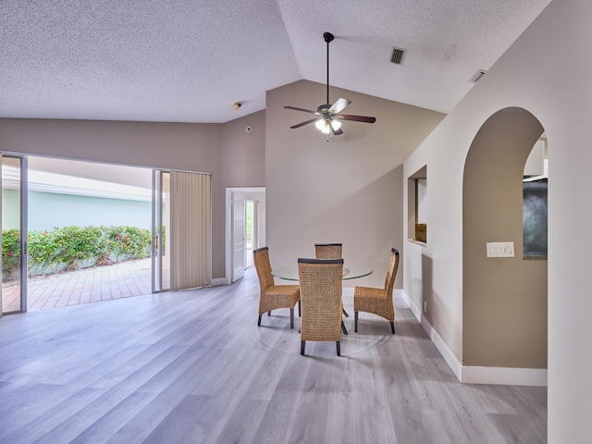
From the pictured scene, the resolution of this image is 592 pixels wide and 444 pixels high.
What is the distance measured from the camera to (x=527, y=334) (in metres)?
2.16

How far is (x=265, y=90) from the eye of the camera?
4996 mm

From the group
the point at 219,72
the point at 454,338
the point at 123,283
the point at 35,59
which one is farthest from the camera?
the point at 123,283

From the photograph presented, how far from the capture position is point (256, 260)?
3.36 metres

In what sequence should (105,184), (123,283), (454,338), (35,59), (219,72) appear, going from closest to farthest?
(454,338) → (35,59) → (219,72) → (123,283) → (105,184)

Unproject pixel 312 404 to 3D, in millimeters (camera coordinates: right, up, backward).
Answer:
(115, -1299, -1971)

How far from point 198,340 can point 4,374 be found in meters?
1.59

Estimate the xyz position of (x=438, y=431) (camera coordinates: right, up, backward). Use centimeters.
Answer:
(88, -129, -171)

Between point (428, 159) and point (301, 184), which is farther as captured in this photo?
point (301, 184)

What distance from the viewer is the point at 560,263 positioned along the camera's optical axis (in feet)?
4.13

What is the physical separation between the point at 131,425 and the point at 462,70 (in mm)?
4735

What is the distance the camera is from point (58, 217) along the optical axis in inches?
299

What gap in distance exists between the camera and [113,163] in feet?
15.2

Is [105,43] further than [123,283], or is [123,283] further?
[123,283]

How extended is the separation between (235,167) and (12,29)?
3493 millimetres

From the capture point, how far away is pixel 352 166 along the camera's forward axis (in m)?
4.88

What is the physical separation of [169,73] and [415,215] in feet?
13.7

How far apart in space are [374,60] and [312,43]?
89cm

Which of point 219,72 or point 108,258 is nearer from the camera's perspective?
point 219,72

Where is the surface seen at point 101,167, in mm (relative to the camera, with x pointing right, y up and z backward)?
(-4817, 1339, -6855)

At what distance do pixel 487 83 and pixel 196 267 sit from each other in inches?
204

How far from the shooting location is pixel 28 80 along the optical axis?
3.18m

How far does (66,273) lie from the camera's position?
705 cm
